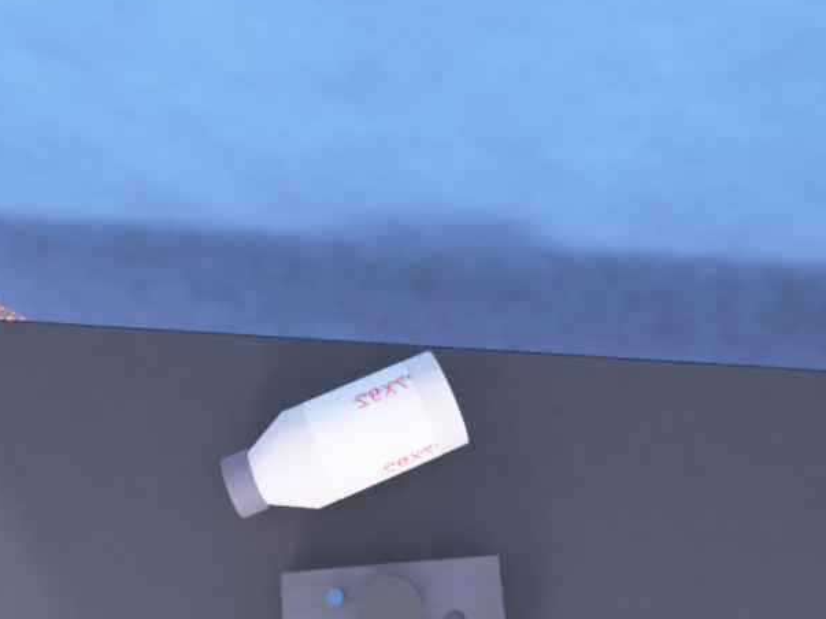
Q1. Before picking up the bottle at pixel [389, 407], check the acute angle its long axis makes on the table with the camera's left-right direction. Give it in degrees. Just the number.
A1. 23

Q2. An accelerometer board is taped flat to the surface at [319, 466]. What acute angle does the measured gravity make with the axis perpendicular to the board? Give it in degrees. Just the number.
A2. 25

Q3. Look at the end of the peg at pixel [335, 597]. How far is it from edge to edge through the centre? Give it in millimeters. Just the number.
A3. 7

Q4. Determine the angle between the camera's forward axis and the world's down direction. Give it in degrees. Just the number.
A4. 18

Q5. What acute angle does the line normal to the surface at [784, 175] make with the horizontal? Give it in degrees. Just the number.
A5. 0

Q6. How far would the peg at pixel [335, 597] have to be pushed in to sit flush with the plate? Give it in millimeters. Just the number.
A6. 8

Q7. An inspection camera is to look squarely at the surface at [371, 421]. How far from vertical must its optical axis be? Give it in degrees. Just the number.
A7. 2

